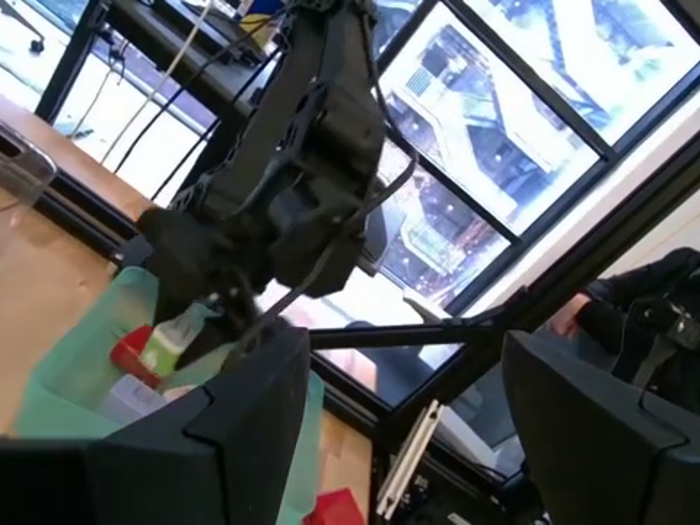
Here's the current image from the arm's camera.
the green tray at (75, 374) left-right relation to gripper ... left
gripper advance to level with the green tray (cm) ... 27.6
